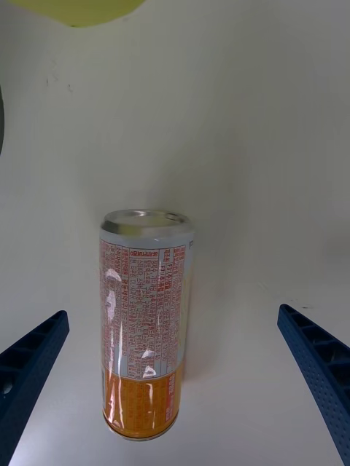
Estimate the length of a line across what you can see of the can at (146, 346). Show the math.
True size: about 14.0 cm
Edge pixels: (146, 210), (146, 439)
Size in the image = 439 - 210 = 229 px
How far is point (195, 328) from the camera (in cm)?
19.4
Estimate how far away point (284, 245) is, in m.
0.16
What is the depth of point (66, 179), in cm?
21.2
